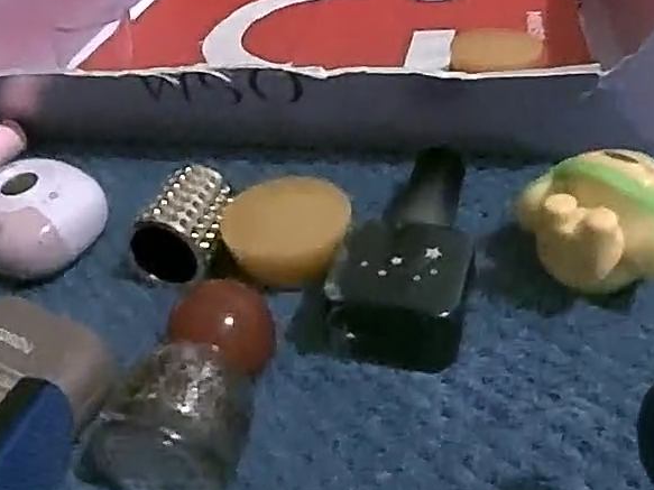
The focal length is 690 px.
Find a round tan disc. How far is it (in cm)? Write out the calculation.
Location: (472, 48)
Opposite edges: (451, 51), (543, 51)
Size in the image = 543 - 451 = 92 px
True size ≈ 3.7 cm
Distance from the camera = focal length · true size / size in the image = 690 · 3.7 / 92 = 27.8 cm
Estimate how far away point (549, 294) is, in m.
0.180
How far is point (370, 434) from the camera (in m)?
0.148
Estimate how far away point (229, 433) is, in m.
0.132
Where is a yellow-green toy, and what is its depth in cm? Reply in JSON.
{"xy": [609, 214], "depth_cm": 15.9}
